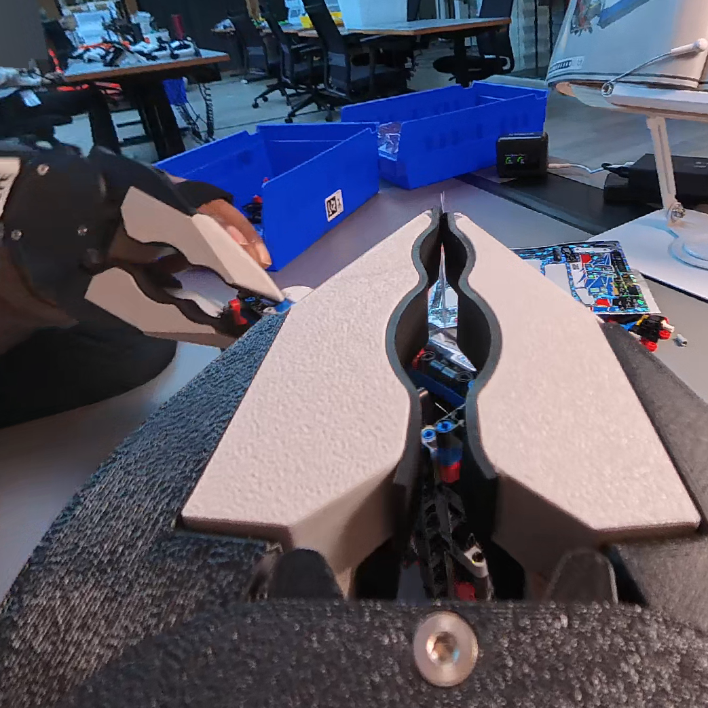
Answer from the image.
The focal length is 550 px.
How far does the camera sit from the spot at [198, 432] in cm?
=> Approx. 8.3 cm
Who's closer to the camera, the spot at [478, 386] or the spot at [230, 314]?
=> The spot at [478, 386]
The spot at [556, 409] vs the spot at [588, 86], which is nearer the lens?
=> The spot at [556, 409]
Work out how far the spot at [370, 70] is from the camera's viewpoint. (in cm)
=> Approx. 356.0 cm
Tell me the distance between the camera and the spot at [101, 490]. (in cm)
=> Approx. 7.8 cm
In the actual world, the spot at [370, 70] is how far from the spot at [478, 386] in cm?
=> Approx. 401.5 cm
How far apart are the spot at [230, 314] and the spot at [556, 409] in real space, point to point in cm?
=> Approx. 25.2 cm
